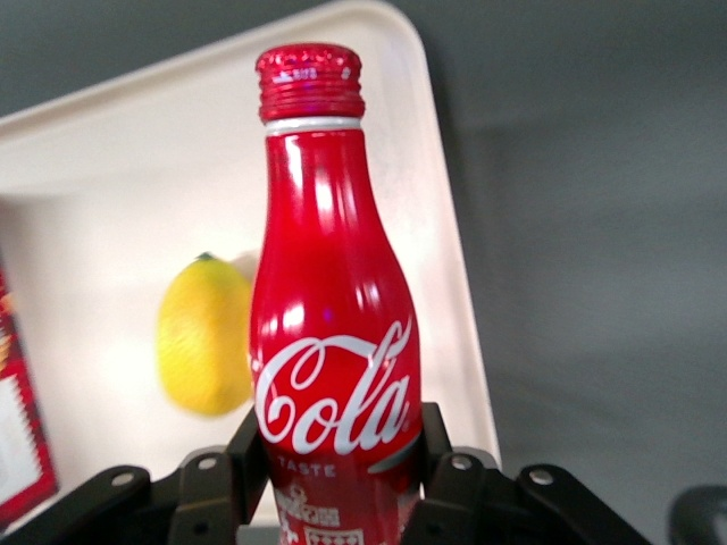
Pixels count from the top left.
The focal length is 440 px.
Give a pixel on the lemon, and its distance along the optical axis in cm. Write NOT_FOUND for anything that's not in the picture.
Answer: (x=202, y=337), 20.3 centimetres
Give a pixel on the tray, and its distance along the optical axis in cm. Write NOT_FOUND for anything that's not in the picture.
Answer: (x=454, y=284), 22.5 centimetres
Can you estimate how far the point at (x=57, y=291) is from the point at (x=84, y=270) in cm?
Answer: 2.5
Point to the coke bottle. Write NOT_FOUND for anything that's not in the picture.
Answer: (x=329, y=340)
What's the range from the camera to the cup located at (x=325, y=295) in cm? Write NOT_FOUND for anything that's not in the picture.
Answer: NOT_FOUND
